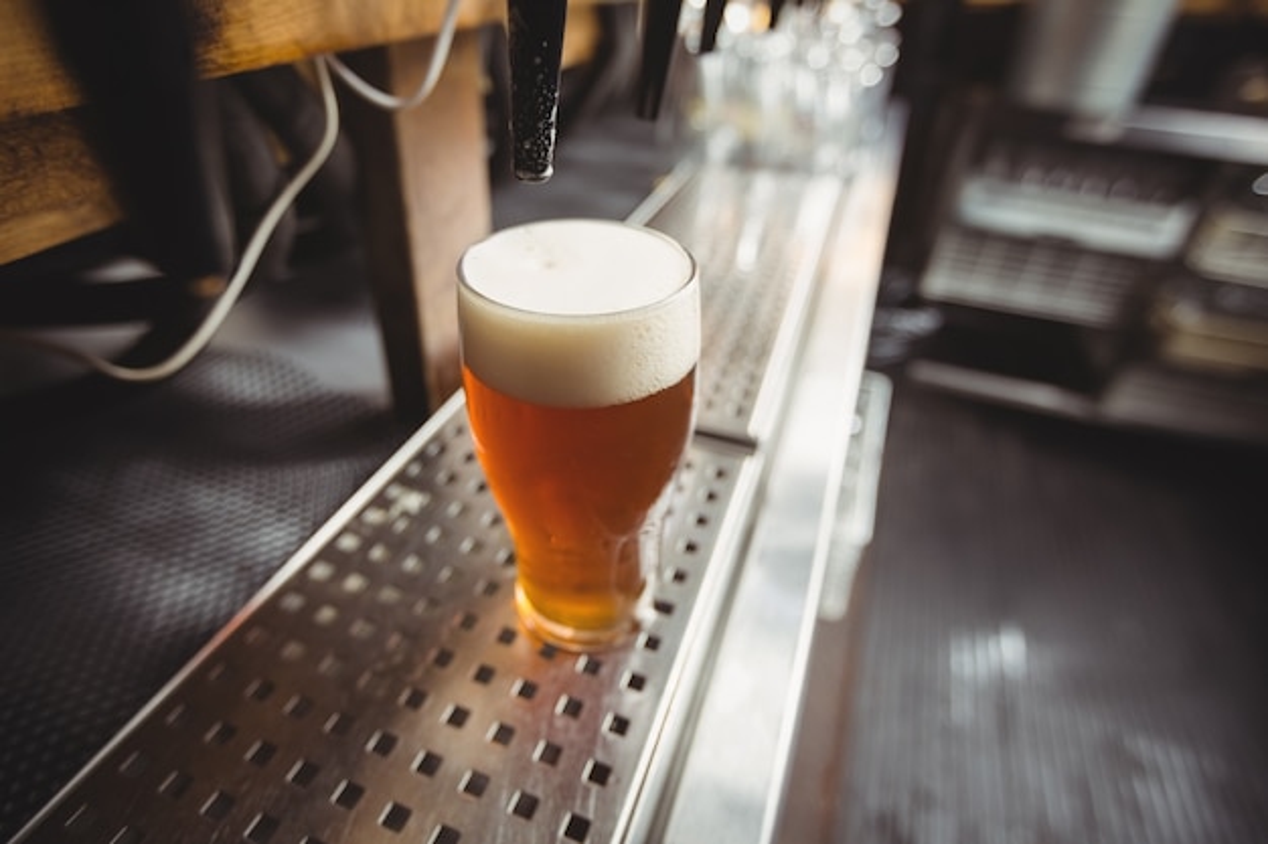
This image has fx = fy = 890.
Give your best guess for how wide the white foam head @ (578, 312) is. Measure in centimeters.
approximately 8.1cm
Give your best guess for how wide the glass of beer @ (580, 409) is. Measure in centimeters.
approximately 7.8cm
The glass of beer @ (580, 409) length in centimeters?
approximately 15.1cm
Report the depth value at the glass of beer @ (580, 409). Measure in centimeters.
approximately 29.6cm
